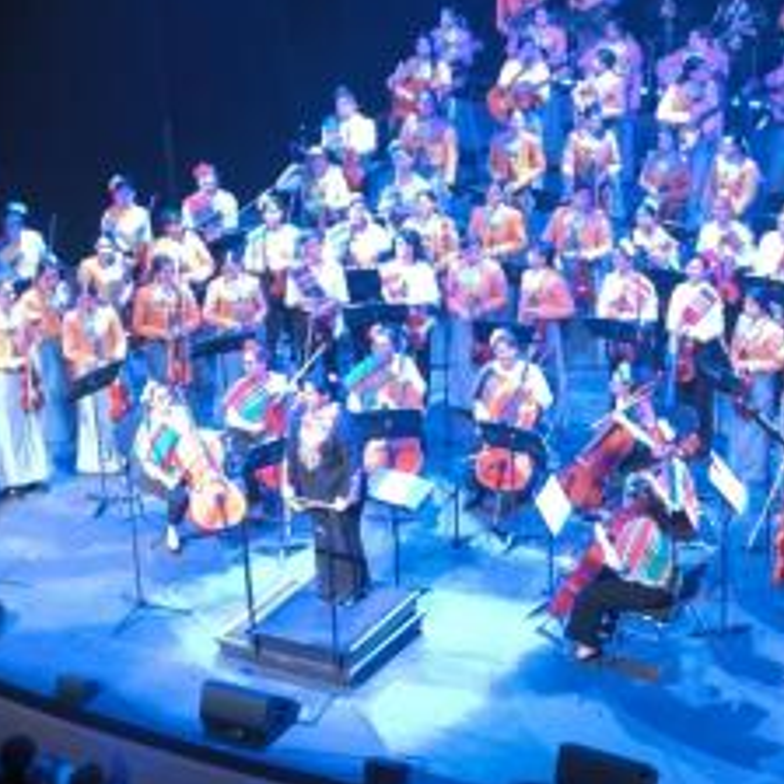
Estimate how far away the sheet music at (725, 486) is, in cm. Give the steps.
Edges: (708, 458), (748, 507)
True size ≈ 34.8 cm
Size in pixels = √((748 - 708)² + (507 - 458)²) = 63 px
Focal length ≈ 2280 px
Depth = focal length × true size / size in pixels = 2280 × 34.8 / 63 = 1259.4 cm
